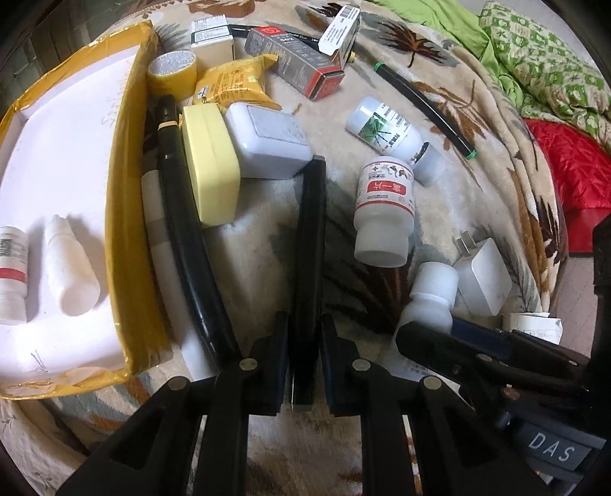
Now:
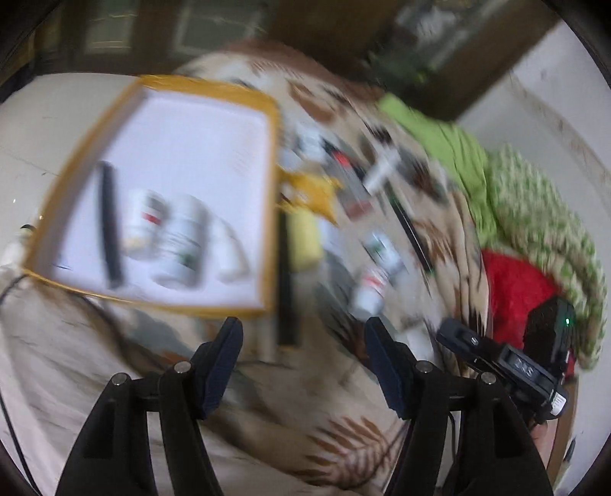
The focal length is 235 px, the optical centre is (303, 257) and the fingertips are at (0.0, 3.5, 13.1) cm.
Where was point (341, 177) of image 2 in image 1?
[274, 49]
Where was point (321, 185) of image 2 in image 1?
[234, 65]
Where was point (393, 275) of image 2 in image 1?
[418, 166]
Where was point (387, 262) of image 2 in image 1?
[401, 145]
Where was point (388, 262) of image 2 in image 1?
[401, 145]
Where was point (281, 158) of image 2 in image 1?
[158, 67]
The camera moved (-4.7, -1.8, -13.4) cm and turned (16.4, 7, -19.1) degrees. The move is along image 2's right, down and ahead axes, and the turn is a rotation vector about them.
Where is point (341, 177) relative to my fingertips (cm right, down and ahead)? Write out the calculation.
In image 1: (274, 49)
Lens distortion: too large to triangulate
Depth by eye ≈ 30.8 cm
Right of the camera ≈ 5.2 cm
Down from the camera ≈ -11.1 cm
Offset = (right, down, depth) - fingertips = (5.2, -11.1, 30.8) - (0.0, 3.5, 13.1) = (5.2, -14.6, 17.7) cm
Would the fingertips close on that exact spot? no
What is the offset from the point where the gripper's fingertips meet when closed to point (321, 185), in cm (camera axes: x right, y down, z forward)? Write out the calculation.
In image 1: (234, 65)
Lens distortion: significant, but it mostly cancels in the depth
With the camera's turn undone = (234, 65) rotated by (-16.4, -7, 19.1) degrees = (265, 140)
Disparity in x = 265 - 321 = -56 px
Pixels from centre = 265 - 303 = -38 px
Depth = (focal length × move right - pixels from centre × move ahead) / disparity = (235 × (-4.7) - (-38) × (-13.4)) / (-56) = (-1104.5 - 509.2) / (-56) = -1613.7 / (-56) = 28.8 cm
Right of the camera ≈ 2.3 cm
Down from the camera ≈ -9.2 cm
Offset = (right, down, depth) - fingertips = (2.3, -9.2, 28.8) - (0.0, 3.5, 13.1) = (2.3, -12.7, 15.7) cm
Would the fingertips close on that exact spot? no
